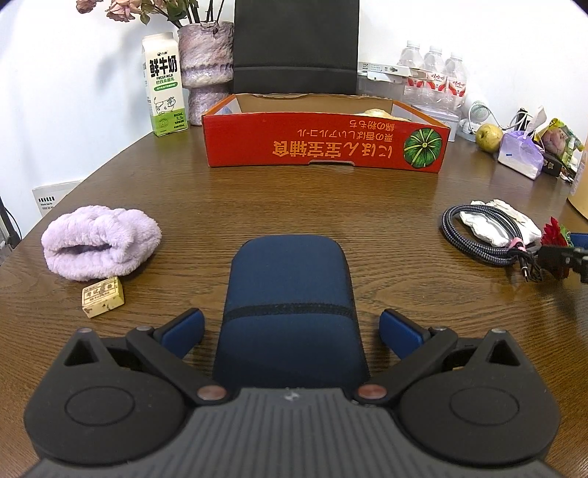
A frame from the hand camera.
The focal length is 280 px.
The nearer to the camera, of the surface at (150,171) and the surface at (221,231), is the surface at (221,231).
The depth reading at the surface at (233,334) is 121 millimeters.
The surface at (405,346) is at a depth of 106 millimeters.
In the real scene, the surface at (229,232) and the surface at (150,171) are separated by 215 millimeters, point to point.
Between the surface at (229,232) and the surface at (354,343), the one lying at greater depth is the surface at (229,232).
